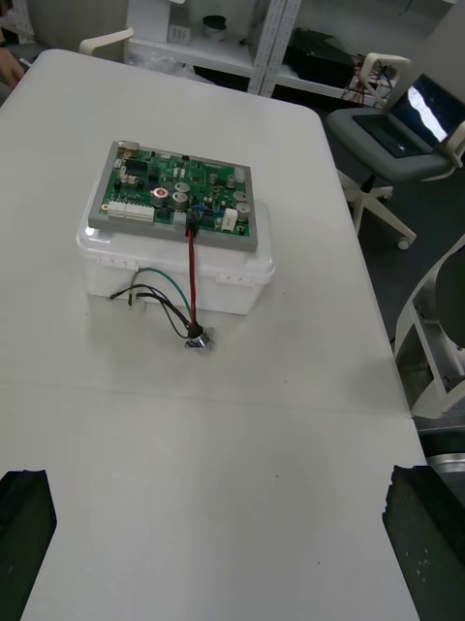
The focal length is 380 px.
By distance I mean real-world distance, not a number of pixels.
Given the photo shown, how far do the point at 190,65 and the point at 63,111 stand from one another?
2152 millimetres

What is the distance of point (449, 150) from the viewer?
152.2cm

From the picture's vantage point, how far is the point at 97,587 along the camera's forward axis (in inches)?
13.57

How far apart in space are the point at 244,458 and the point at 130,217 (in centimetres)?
30.9

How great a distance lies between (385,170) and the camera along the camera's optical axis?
1489mm

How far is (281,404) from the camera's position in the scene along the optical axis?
501 mm

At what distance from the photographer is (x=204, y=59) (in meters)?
2.523

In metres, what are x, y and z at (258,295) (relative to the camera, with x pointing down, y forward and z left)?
(-0.018, 0.517, -0.039)

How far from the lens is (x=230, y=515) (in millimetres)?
406

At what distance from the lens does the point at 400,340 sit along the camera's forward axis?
56.1 centimetres

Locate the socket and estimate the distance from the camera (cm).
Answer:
(198, 343), 50.6 cm

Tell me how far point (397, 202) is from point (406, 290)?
724 mm

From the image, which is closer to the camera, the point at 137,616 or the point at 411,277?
the point at 137,616

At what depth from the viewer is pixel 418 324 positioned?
511 mm

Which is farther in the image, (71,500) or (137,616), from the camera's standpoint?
(71,500)

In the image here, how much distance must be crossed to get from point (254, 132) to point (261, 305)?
21.54 inches

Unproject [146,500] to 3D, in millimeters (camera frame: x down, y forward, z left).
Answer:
(201, 397, 87)
